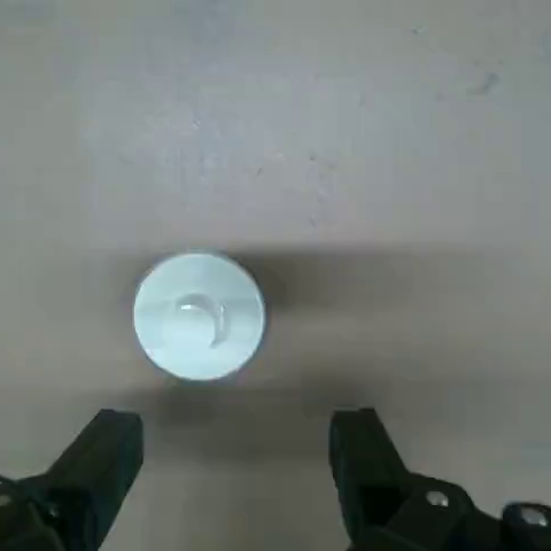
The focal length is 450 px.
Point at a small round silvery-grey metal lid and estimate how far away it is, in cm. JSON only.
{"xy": [199, 304], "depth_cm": 19.8}
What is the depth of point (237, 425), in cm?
21.9
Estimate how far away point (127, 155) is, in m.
0.20
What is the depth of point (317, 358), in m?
0.21
